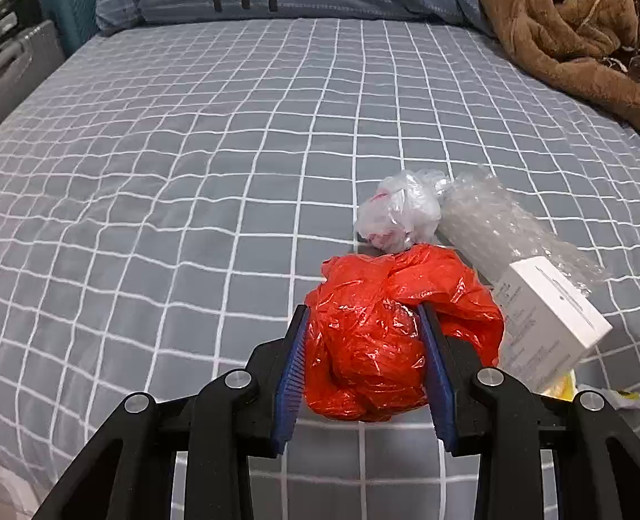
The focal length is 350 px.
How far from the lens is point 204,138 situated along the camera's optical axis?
367 mm

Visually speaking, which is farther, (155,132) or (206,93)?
(206,93)

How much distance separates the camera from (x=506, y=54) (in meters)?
0.56

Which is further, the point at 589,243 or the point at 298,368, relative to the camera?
the point at 589,243

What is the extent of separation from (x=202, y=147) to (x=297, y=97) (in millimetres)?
149

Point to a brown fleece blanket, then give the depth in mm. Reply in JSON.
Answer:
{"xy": [572, 15], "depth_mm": 424}

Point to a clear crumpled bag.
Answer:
[398, 213]

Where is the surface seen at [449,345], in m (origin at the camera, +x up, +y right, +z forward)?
(-0.024, 0.034, 0.087)

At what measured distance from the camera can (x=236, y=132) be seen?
372mm

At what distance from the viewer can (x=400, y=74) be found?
1.560 feet

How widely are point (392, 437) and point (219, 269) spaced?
177 mm

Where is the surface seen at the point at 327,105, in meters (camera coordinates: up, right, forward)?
(0.194, 0.006, 0.406)

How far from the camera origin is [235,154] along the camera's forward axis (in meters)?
0.35

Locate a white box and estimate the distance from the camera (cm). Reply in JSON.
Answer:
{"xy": [550, 313], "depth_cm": 15.3}

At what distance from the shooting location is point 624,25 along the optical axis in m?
0.39

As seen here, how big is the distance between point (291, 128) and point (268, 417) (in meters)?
0.36

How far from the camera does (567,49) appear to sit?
1.470 feet

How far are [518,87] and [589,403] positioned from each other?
607 millimetres

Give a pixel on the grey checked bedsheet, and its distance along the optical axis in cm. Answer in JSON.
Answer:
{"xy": [169, 178], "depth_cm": 33.2}

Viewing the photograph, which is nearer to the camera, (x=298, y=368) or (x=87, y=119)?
(x=298, y=368)

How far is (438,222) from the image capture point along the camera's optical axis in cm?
25.2

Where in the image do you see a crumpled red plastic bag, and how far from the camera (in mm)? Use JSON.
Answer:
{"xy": [387, 342], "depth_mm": 97}
